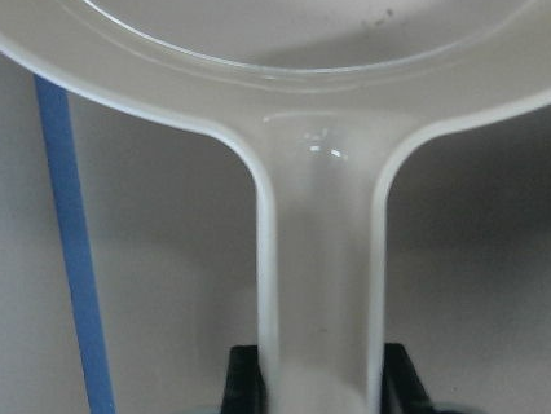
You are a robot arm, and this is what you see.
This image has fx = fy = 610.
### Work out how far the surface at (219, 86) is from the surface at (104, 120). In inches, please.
2.1 inches

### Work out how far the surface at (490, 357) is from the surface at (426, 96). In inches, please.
4.8 inches

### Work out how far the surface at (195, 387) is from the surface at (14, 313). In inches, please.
2.9 inches

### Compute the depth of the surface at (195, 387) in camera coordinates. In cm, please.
23.1 centimeters

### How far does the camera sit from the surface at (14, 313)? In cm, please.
22.1 centimeters

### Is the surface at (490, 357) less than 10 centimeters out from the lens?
No

